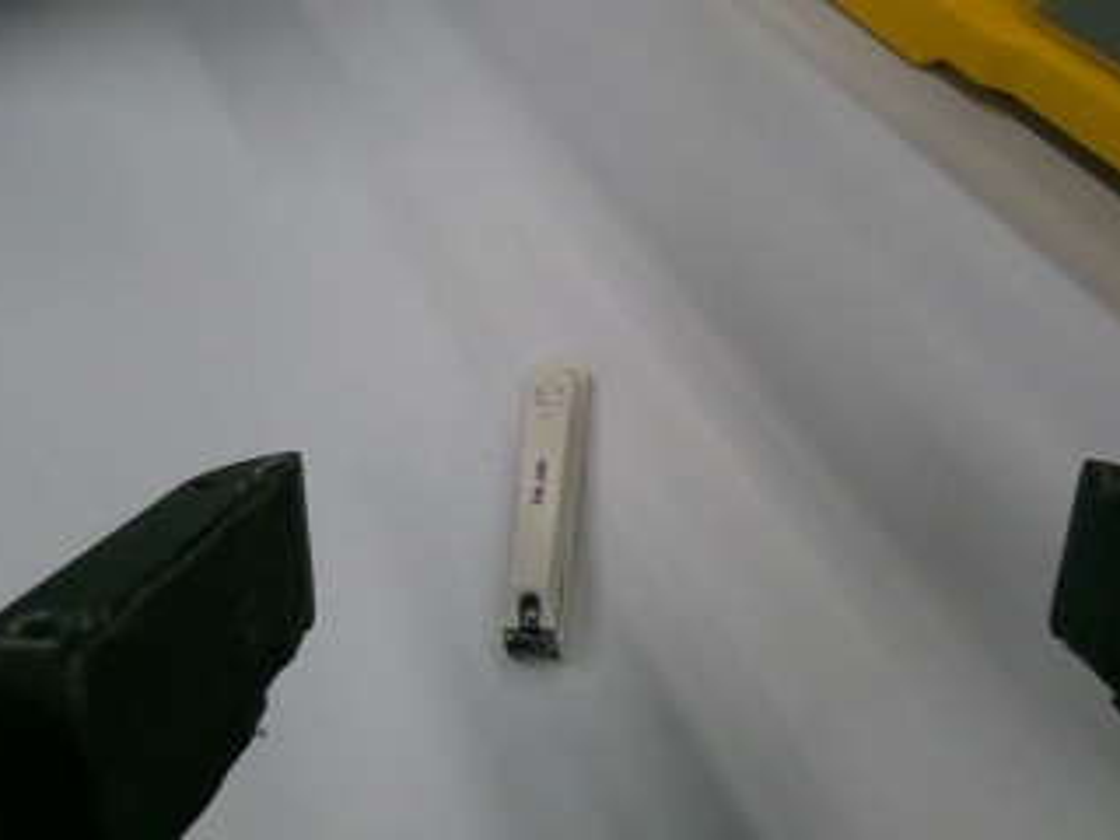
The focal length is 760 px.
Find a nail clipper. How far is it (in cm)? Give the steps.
Position in the image: (544, 512)
Endpoints: (531, 654), (559, 368)
Apparent span = √((559 − 531)² + (654 − 368)²) = 287 px
True span ≈ 6.7 cm
Distance from the camera = focal length × true span ÷ apparent span = 760 × 6.7 ÷ 287 = 17.7 cm
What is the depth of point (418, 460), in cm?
18.4
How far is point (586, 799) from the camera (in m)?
0.145
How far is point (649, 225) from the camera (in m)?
0.217
